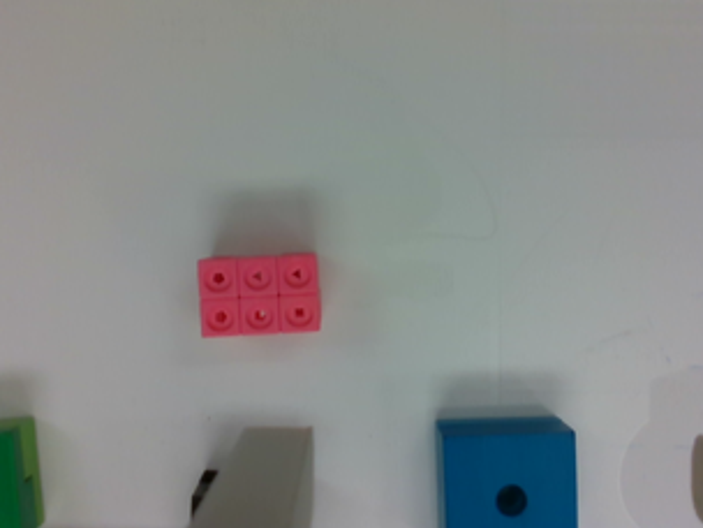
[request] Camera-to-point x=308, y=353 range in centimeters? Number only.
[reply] 39.4
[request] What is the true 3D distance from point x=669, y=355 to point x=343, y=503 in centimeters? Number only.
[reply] 20.0
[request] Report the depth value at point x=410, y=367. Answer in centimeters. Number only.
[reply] 39.6
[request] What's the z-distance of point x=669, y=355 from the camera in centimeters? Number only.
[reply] 40.0
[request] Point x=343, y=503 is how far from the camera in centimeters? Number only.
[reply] 39.8
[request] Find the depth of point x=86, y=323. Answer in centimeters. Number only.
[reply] 38.9
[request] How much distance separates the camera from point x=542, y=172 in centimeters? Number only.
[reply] 39.2
